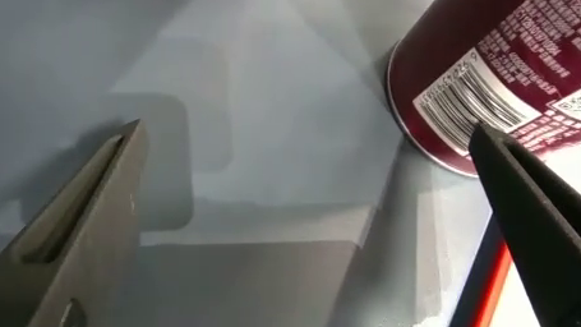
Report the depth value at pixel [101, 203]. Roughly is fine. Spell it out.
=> Eighty-nine millimetres.
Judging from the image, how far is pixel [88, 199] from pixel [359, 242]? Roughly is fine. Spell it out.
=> Seventy-seven millimetres.
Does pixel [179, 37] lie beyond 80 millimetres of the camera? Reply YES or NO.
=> YES.
